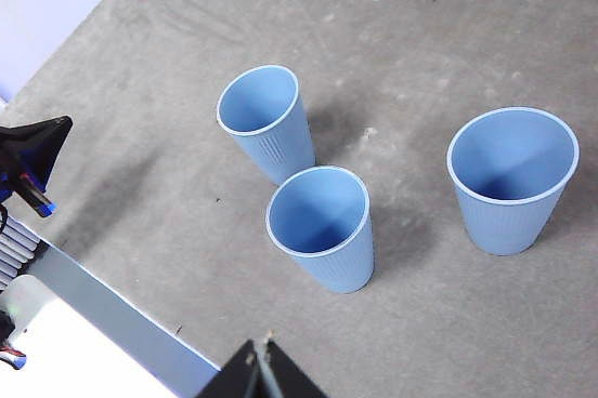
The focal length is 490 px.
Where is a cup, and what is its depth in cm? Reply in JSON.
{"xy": [262, 114], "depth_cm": 51.0}
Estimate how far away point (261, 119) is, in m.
0.514
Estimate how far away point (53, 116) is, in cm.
75.3
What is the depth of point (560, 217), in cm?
41.8
